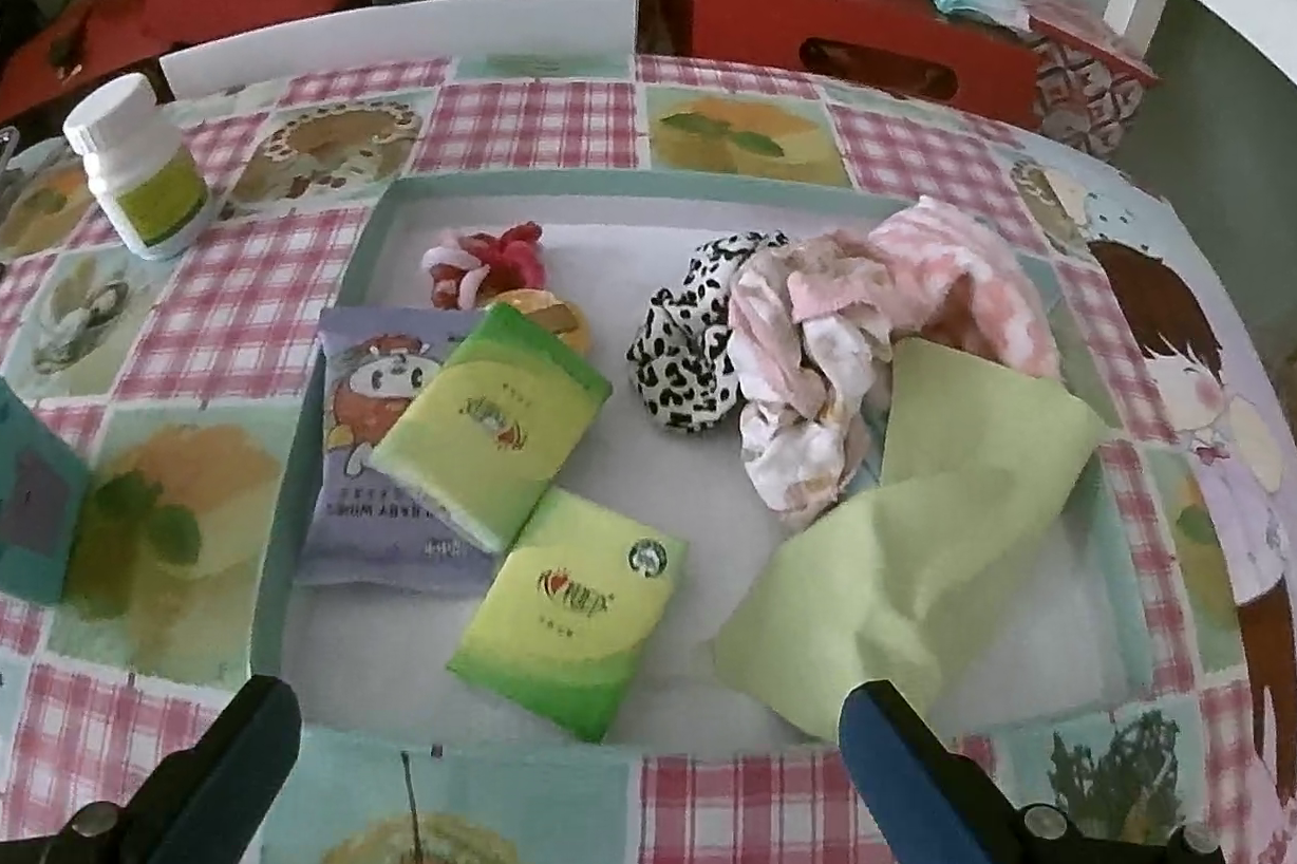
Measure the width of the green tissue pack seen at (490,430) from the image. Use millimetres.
45 mm

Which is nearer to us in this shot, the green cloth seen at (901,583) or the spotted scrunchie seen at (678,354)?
The green cloth

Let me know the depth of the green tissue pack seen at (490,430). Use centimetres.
18.3 cm

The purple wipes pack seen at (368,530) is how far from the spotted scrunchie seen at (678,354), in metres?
0.117 m

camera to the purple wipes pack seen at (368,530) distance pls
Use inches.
7.6 in

